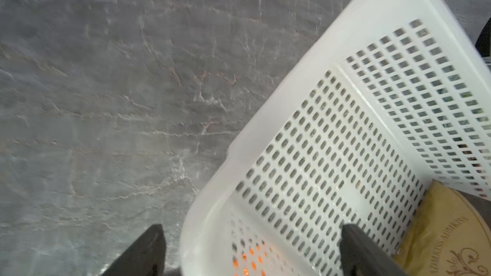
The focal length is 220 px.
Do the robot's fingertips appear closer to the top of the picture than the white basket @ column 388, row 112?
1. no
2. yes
1
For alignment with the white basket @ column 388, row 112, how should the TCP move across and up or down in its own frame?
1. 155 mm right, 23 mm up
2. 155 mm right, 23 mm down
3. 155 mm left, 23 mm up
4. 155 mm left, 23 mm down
2
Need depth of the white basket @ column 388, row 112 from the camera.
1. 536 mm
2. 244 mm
2
